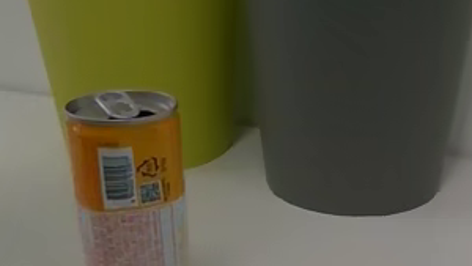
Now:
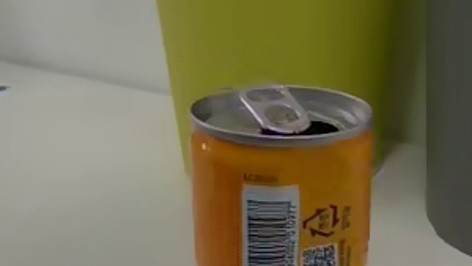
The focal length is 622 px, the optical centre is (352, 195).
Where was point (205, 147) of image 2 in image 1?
[75, 129]
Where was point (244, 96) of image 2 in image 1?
[98, 98]
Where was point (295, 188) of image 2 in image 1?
[129, 148]
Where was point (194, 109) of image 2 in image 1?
[67, 107]
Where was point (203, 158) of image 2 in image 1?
[75, 135]
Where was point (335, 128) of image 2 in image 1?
[153, 113]
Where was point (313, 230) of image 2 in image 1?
[144, 173]
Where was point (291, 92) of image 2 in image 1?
[128, 93]
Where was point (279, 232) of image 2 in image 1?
[123, 174]
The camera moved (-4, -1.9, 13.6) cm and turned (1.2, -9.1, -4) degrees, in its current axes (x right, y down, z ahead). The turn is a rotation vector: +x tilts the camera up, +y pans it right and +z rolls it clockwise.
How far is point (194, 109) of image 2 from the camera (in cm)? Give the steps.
In image 1: (67, 107)
Lens distortion: small
With the camera's turn undone = (67, 107) rotated by (-1.2, 9.1, 4) degrees = (186, 110)
Shift in x = 186 - 194 = -8 px, too small to triangulate
Depth ~ 16.5 cm
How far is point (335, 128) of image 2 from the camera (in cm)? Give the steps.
In image 1: (153, 113)
Lens distortion: small
With the camera's turn undone = (153, 113) rotated by (-1.2, 9.1, 4) degrees = (263, 119)
Shift in x = 263 - 335 = -72 px
Pixels from centre = 263 - 352 = -89 px
Depth = (focal length * move right - pixels from centre * move ahead) / shift = (622 * (-4) - (-89) * 13.6) / (-72) = (-2488 - (-1210.4)) / (-72) = -1277.6 / (-72) = 17.7 cm
